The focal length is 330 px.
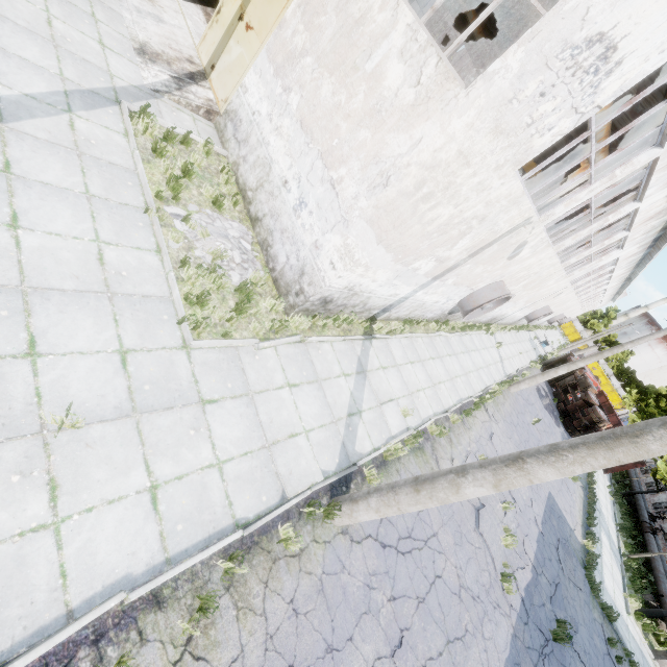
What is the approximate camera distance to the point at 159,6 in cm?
1032

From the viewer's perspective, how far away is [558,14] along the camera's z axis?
4.70 meters

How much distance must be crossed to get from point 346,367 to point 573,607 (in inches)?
499

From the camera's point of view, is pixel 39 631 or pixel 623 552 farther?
pixel 623 552

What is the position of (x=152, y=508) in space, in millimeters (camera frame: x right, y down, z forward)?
(-2349, 2268, 4332)

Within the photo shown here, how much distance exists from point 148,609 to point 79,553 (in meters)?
1.02

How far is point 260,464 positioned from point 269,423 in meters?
0.77

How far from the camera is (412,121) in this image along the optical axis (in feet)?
19.9

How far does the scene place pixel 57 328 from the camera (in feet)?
14.8

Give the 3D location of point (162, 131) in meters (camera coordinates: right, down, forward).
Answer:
(-3.98, -4.68, 7.75)

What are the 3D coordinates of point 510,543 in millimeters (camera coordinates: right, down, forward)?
(5740, 6823, 10836)

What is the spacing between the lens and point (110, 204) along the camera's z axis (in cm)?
603

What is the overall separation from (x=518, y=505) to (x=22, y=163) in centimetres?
1670

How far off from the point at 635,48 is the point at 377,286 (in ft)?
18.4

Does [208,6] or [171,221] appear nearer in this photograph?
[171,221]

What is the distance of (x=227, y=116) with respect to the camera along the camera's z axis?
9414mm

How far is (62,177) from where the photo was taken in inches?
220

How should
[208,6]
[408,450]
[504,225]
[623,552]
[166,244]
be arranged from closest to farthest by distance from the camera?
1. [166,244]
2. [504,225]
3. [408,450]
4. [208,6]
5. [623,552]

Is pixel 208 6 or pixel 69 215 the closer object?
pixel 69 215

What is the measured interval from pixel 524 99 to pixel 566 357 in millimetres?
32420

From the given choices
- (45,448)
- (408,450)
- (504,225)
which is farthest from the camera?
(408,450)

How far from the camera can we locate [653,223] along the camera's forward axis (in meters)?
14.2

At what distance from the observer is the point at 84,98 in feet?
22.2
